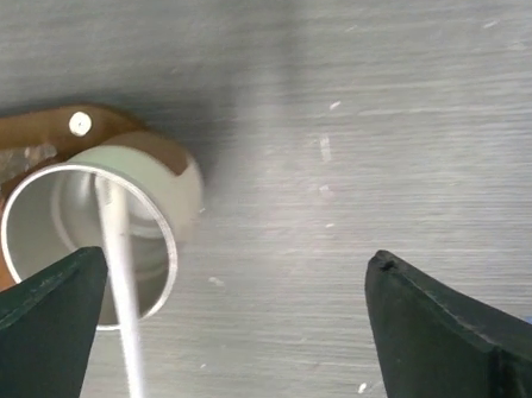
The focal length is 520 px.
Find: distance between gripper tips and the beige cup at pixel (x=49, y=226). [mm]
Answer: 131
